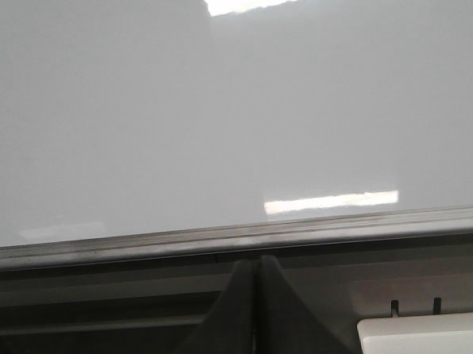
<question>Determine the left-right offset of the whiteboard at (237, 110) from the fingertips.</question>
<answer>left: 1.3 cm</answer>
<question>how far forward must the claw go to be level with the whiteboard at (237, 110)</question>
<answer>around 22.2 cm</answer>
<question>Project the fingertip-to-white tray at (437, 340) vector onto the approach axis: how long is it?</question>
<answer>around 19.2 cm</answer>
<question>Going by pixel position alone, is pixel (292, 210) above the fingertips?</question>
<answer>yes</answer>
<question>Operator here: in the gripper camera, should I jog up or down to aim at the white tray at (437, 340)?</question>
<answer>down</answer>
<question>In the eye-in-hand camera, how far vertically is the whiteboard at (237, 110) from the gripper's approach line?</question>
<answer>up: 1.4 cm</answer>
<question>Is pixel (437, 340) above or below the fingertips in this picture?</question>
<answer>below</answer>
